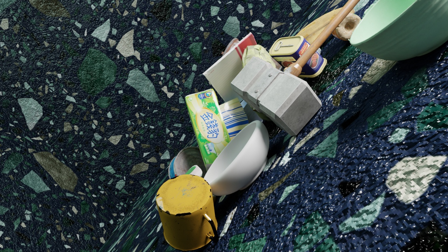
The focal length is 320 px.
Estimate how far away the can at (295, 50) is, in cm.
79.2
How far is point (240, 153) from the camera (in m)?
0.607
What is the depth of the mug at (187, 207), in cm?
56.3
